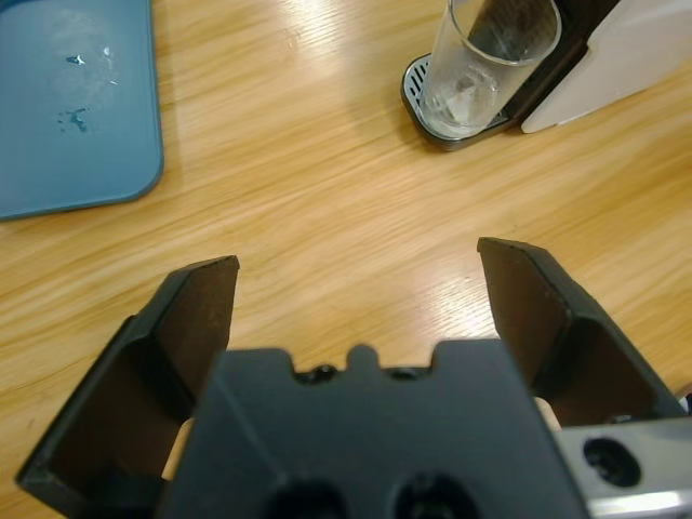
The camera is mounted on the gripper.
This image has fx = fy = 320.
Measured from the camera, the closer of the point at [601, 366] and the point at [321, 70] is the point at [601, 366].
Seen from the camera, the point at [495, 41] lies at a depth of 252 mm.
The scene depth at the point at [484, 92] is 218 mm.
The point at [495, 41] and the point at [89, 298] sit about 379 mm from each other.
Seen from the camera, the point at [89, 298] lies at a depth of 250 mm.
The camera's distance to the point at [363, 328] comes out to 265 mm.
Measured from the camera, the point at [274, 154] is 281 mm away.
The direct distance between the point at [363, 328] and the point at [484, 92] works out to 192 mm.
